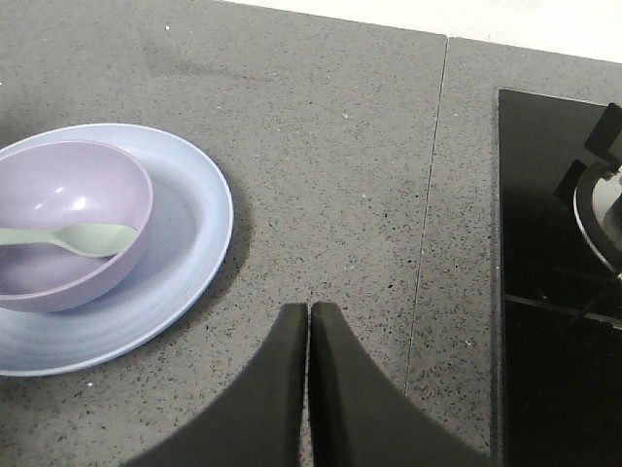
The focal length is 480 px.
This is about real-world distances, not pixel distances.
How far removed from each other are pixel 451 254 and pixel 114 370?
0.822 ft

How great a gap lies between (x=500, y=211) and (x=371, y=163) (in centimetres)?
11.7

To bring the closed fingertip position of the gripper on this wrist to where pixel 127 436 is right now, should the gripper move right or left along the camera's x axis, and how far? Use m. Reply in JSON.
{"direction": "left", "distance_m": 0.104}

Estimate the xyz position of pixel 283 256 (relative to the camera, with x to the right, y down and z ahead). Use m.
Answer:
(-0.021, 0.029, 0.365)

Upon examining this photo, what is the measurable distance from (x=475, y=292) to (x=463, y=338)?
0.040 m

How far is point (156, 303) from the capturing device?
1.062 ft

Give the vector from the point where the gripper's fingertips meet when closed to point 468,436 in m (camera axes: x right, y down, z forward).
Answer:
(0.093, 0.098, 0.164)

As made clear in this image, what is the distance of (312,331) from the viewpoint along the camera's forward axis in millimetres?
101

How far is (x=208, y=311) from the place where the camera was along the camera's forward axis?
33.1cm

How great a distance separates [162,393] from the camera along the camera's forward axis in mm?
293

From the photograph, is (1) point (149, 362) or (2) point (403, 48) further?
(2) point (403, 48)

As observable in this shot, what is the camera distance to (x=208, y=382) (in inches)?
11.71

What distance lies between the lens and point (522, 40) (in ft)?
1.934

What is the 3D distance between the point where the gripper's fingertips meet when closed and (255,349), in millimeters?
204

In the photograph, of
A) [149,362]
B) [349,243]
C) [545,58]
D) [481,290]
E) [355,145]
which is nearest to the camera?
[149,362]

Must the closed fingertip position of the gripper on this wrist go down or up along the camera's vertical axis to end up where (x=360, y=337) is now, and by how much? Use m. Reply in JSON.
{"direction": "down", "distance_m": 0.050}

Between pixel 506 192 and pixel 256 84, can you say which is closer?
pixel 506 192

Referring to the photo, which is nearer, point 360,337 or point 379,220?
point 360,337

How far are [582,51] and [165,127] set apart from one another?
49.3 cm

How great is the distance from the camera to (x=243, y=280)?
349 mm

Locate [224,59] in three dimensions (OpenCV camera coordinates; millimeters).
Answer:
(-99, -183, 554)

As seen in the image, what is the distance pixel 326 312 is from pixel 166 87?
0.463m

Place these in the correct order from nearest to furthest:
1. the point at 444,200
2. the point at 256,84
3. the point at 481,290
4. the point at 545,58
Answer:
the point at 481,290 < the point at 444,200 < the point at 256,84 < the point at 545,58

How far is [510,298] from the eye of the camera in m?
0.347

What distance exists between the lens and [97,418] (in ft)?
0.925

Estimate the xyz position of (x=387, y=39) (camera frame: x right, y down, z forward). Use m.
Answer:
(0.094, -0.218, 0.585)

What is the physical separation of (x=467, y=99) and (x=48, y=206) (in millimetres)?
408
